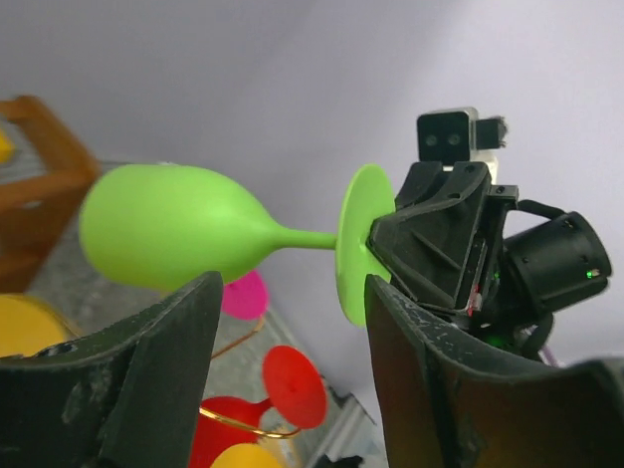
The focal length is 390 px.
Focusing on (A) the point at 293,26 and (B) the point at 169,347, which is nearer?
(B) the point at 169,347

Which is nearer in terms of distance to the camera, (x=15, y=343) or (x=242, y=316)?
(x=15, y=343)

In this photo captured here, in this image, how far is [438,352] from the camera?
0.254 ft

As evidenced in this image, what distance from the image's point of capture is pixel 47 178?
1.137 ft

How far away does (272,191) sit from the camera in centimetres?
91.4

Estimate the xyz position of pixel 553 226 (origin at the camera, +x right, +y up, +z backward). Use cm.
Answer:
(18.7, 0.6, -30.0)

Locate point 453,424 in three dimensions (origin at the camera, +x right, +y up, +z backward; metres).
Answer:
(0.026, -0.035, -0.071)

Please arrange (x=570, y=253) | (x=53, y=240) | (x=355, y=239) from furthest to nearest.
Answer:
1. (x=53, y=240)
2. (x=570, y=253)
3. (x=355, y=239)

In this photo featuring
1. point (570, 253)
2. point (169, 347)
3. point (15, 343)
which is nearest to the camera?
point (169, 347)

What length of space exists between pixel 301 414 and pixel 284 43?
2.514 feet

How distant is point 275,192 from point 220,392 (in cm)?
44.7

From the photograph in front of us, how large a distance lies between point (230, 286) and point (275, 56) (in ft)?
2.154

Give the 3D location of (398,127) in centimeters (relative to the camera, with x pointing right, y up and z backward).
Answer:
(17.2, 21.0, -77.4)

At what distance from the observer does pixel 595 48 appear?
636mm

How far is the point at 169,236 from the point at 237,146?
2.518ft

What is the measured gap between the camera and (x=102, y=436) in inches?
2.70

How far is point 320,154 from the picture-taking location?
848 mm

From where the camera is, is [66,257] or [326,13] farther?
[326,13]

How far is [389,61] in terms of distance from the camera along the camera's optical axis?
2.487ft

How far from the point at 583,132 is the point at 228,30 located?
2.151 ft

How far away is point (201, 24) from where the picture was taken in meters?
0.668

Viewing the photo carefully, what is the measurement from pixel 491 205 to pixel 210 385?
583mm

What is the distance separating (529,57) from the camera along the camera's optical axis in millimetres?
670
